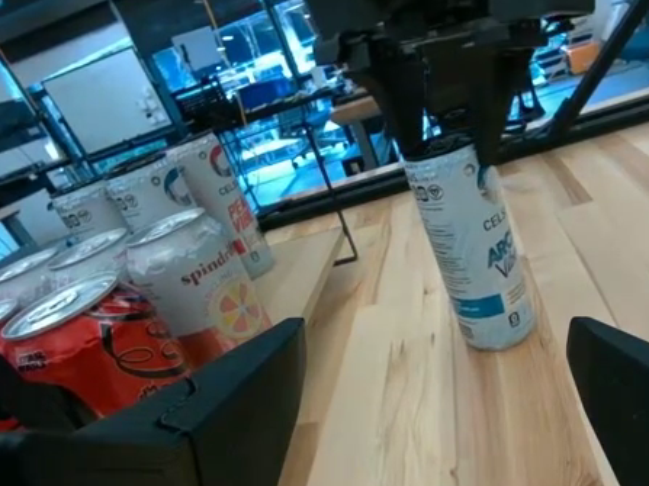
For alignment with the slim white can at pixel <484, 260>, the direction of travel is right.
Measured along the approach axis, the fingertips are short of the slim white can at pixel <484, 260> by twenty centimetres.
